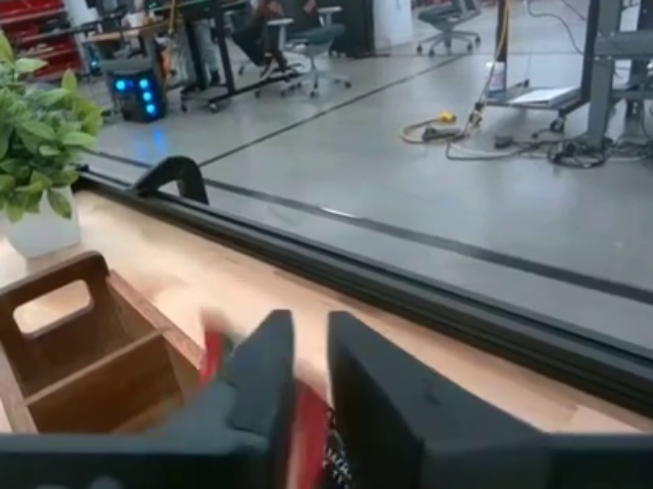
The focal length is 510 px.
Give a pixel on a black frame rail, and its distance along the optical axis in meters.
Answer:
(464, 308), 0.281 meters

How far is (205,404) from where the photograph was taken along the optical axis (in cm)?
6.4

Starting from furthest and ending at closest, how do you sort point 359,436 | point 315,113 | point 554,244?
point 315,113 → point 554,244 → point 359,436

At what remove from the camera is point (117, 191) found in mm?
526

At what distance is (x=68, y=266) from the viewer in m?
0.27

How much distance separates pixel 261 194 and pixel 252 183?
0.20 m

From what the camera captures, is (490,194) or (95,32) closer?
(490,194)

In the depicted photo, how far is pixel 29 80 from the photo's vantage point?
0.39 m

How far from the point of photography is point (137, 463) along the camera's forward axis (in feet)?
0.11

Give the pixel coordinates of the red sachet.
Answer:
[310,433]

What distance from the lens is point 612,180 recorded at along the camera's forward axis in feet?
7.84

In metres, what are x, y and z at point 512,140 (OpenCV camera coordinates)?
(1.006, -0.572, 2.948)

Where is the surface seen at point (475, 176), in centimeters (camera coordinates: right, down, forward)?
(71.6, -33.1, 259.7)

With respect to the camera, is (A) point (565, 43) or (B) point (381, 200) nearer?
(B) point (381, 200)

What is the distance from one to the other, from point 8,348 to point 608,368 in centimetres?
29.0

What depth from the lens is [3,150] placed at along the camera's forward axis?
0.37 meters

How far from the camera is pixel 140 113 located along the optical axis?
4678mm

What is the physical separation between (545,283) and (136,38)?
13.720ft

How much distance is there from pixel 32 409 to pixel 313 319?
0.16m
